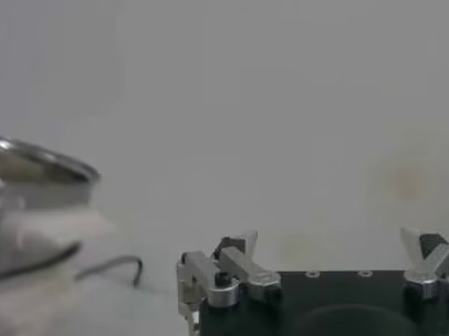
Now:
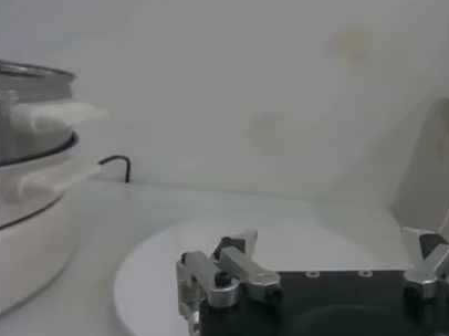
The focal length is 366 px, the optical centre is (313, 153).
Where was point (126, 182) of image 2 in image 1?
[135, 287]
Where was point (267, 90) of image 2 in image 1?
[306, 211]
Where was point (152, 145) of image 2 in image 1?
[173, 249]
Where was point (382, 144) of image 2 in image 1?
hidden
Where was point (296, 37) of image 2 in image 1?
[346, 160]
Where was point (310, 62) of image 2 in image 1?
[356, 188]
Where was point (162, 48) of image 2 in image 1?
[208, 152]
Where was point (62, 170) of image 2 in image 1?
[45, 293]
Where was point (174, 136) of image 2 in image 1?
[198, 244]
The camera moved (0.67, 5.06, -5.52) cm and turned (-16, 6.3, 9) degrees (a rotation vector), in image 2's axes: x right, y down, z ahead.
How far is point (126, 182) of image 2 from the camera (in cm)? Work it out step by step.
Same point in image 1: (135, 287)
Lens distortion: small
Without the rotation = (135, 287) rotated by (16, -6.3, -9) degrees = (113, 212)
Parallax in y = 212 - 182 = 30 px
Pixels from centre = 212 - 153 = 59 px
Depth = (focal length * move down - pixels from centre * move ahead) / parallax = (366 * 5.06 - 59 * (-5.52)) / 30 = (1851.96 - (-325.68)) / 30 = 2177.64 / 30 = 72.6 cm
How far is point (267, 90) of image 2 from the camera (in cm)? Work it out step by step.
Same point in image 1: (306, 211)
Lens distortion: small
Without the rotation = (306, 211) rotated by (16, -6.3, -9) degrees = (267, 112)
Parallax in y = 112 - 90 = 22 px
Pixels from centre = 112 - 153 = -41 px
Depth = (focal length * move down - pixels from centre * move ahead) / parallax = (366 * 5.06 - (-41) * (-5.52)) / 22 = (1851.96 - 226.32) / 22 = 1625.64 / 22 = 73.9 cm
